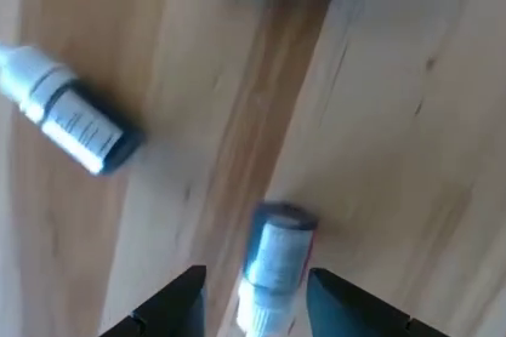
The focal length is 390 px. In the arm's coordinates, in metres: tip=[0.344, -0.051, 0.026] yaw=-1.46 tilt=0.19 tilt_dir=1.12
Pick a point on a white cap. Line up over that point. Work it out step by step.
White cap: at (265, 312)
Spot straight below the gripper: (266, 277)
Error right in the picture ≈ 0.000 m
Error up in the picture ≈ -0.012 m
Picture right, in the arm's axes = (cos(yaw), sin(yaw)) = (cos(-1.46), sin(-1.46)) = (0.111, -0.994)
Picture up, in the arm's axes = (-sin(yaw), cos(yaw)) = (0.994, 0.111)
Move = error right × picture right + error up × picture up = 0.000 × (0.111, -0.994) + (-0.012) × (0.994, 0.111) = (-0.012, -0.001) m
Target = tip + move = (0.344, -0.051) + (-0.012, -0.001) = (0.332, -0.052) m
Length of the move = √((-0.012)² + (-0.001)²) = 0.012 m
Lined up before the move (within 0.02 m)? 0.012 < 0.02, so yes
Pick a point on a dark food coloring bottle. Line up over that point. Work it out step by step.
Dark food coloring bottle: at (75, 119)
Spot straight below the gripper: (266, 277)
Error right in the picture ≈ -0.053 m
Error up in the picture ≈ 0.046 m
Picture right, in the arm's axes = (cos(yaw), sin(yaw)) = (cos(-1.46), sin(-1.46)) = (0.111, -0.994)
Picture up, in the arm's axes = (-sin(yaw), cos(yaw)) = (0.994, 0.111)
Move = error right × picture right + error up × picture up = -0.053 × (0.111, -0.994) + 0.046 × (0.994, 0.111) = (0.040, 0.058) m
Target = tip + move = (0.344, -0.051) + (0.040, 0.058) = (0.384, 0.007) m
Length of the move = √(0.040² + 0.058²) = 0.070 m
Lined up before the move (within 0.02 m)? 0.070 ≥ 0.02, so no
